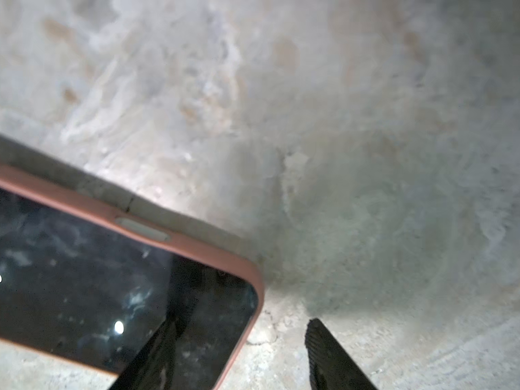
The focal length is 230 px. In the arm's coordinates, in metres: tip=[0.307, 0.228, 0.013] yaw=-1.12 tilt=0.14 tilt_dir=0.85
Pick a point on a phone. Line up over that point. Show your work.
Phone: pixel (31, 264)
Where the gripper would land: (236, 331)
Offset right in the picture ≈ -0.077 m
Offset up in the picture ≈ 0.029 m
Picture right, in the arm's axes = (cos(yaw), sin(yaw)) = (cos(-1.12), sin(-1.12)) = (0.436, -0.900)
Picture up, in the arm's axes = (-sin(yaw), cos(yaw)) = (0.900, 0.436)
Move = offset right × picture right + offset up × picture up = -0.077 × (0.436, -0.900) + 0.029 × (0.900, 0.436) = (-0.007, 0.082) m
Target = tip + move = (0.307, 0.228) + (-0.007, 0.082) = (0.300, 0.310) m
Length of the move = √((-0.007)² + 0.082²) = 0.082 m
Lined up to begin with (within 0.02 m)? 0.082 ≥ 0.02, so no
